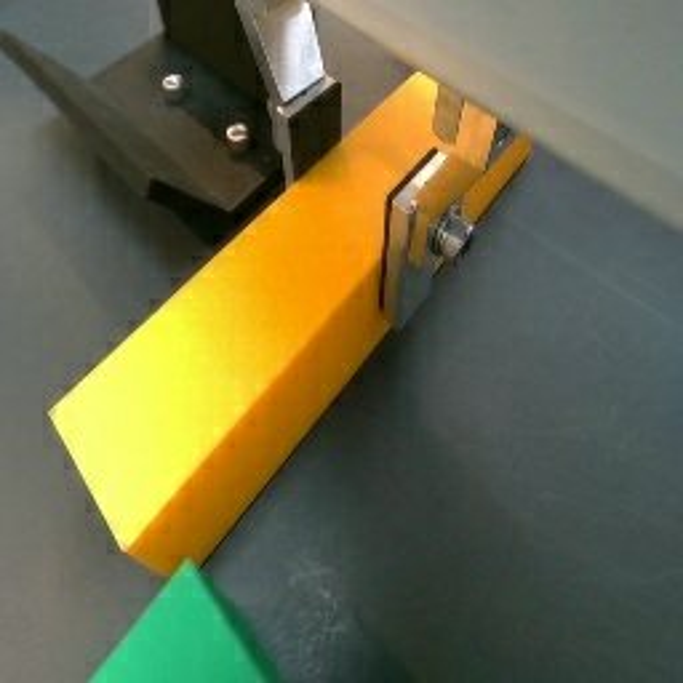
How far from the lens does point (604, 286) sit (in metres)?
0.16

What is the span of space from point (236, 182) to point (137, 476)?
0.12 metres

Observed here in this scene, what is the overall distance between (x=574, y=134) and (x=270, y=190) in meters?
0.15

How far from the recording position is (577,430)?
0.14m

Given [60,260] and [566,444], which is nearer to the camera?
[566,444]

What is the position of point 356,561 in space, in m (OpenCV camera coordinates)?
(0.007, 0.049, 0.123)

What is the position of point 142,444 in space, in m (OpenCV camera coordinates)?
(-0.047, 0.019, 0.102)

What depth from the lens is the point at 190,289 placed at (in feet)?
0.39

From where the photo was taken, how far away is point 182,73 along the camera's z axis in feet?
0.73

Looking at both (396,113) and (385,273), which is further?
(396,113)

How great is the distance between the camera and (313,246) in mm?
124

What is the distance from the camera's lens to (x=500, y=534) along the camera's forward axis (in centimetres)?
12.5

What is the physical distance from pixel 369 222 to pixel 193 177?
99 mm

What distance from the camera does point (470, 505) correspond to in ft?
0.42

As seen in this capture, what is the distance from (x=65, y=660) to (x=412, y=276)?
4.98 inches

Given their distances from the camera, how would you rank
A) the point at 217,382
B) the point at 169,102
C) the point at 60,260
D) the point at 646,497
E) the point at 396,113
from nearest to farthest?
the point at 217,382, the point at 646,497, the point at 396,113, the point at 60,260, the point at 169,102

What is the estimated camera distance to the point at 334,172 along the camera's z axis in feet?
0.45

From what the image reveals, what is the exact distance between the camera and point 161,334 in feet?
0.38

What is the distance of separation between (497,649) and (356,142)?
0.410 feet

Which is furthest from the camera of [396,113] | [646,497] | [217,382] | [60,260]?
[60,260]

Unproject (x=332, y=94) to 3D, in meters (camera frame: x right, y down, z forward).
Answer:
(-0.001, -0.059, 0.132)

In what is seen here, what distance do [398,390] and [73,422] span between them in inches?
3.86

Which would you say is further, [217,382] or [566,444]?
[566,444]
